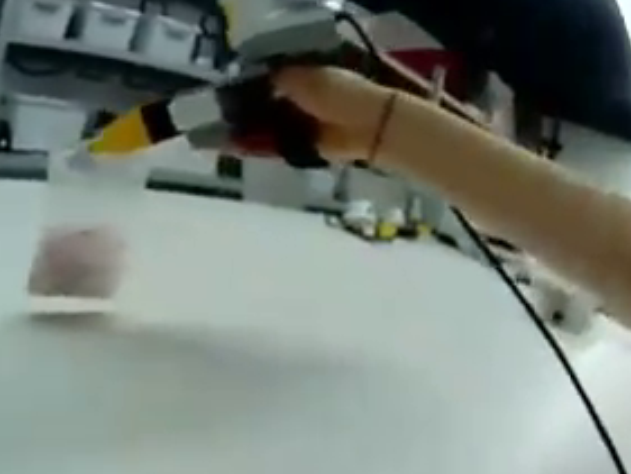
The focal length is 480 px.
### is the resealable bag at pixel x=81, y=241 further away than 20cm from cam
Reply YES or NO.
YES

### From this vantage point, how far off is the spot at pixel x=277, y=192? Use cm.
187.3cm

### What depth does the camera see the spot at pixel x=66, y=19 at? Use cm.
183.3cm

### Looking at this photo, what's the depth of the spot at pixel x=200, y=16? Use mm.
2671mm

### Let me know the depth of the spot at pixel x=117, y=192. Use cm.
31.0cm

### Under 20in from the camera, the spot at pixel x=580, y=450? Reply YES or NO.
YES

